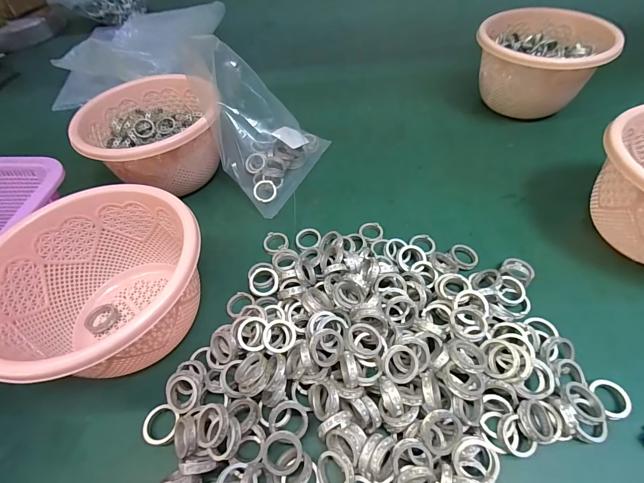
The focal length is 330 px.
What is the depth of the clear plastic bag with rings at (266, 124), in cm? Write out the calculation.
Edges: (216, 41), (328, 147)
Physical size ≈ 16.7 cm
Apparent size = √((328 - 216)² + (147 - 41)²) = 154 px
Depth = focal length · physical size / apparent size = 330 · 16.7 / 154 = 35.8 cm
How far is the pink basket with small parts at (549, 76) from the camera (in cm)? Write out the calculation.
Edges: (476, 39), (624, 39)
Physical size ≈ 18.9 cm
Apparent size = 624 - 476 = 148 px
Depth = focal length · physical size / apparent size = 330 · 18.9 / 148 = 42.1 cm
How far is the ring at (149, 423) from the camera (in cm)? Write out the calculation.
Edges: (161, 404), (161, 445)
Physical size ≈ 2.9 cm
Apparent size = 445 - 404 = 41 px
Depth = focal length · physical size / apparent size = 330 · 2.9 / 41 = 23.3 cm
